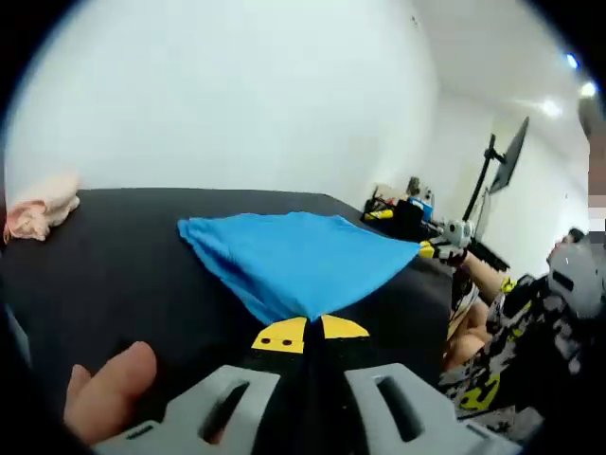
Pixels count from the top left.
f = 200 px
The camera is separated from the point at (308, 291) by 0.135 m.
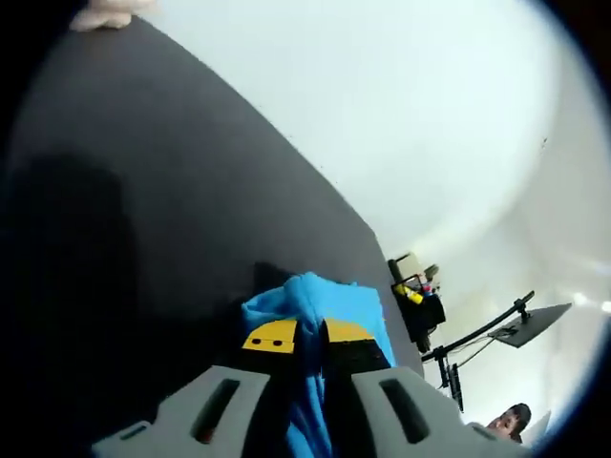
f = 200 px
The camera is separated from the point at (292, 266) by 0.230 m.
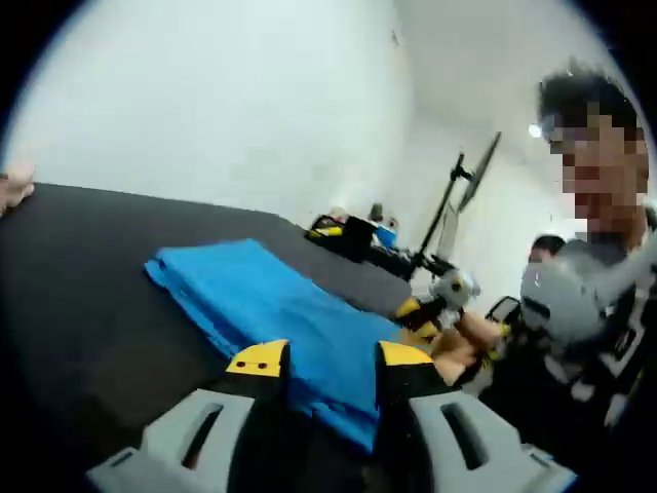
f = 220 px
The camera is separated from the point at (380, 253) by 1.317 m.
